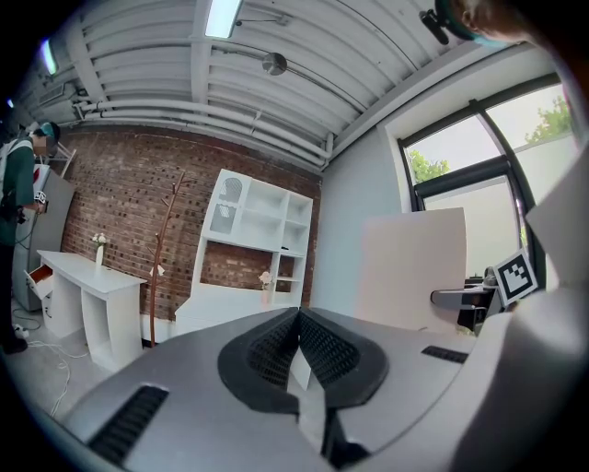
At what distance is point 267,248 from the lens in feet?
4.11

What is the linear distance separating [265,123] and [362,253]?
167.1 centimetres

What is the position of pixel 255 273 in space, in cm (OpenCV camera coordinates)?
(-44.9, 39.8, 146.6)

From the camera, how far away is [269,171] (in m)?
1.70

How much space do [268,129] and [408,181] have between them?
1.51 meters

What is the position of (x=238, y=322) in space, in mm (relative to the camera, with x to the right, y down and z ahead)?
(-38, 57, 81)

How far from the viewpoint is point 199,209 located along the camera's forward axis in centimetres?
128.8

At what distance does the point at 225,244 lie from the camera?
1364mm

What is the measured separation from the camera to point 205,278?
1.23 meters

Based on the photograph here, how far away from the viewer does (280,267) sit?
1579 millimetres

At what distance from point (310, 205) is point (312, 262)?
74.5cm

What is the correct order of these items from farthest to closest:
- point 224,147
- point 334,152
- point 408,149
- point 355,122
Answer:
point 334,152, point 224,147, point 355,122, point 408,149

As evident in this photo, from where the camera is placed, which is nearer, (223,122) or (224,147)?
(223,122)

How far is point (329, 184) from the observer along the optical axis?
1.84m

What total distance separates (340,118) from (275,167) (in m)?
1.06

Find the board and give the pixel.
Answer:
(413, 266)

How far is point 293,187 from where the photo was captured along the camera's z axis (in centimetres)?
181.7
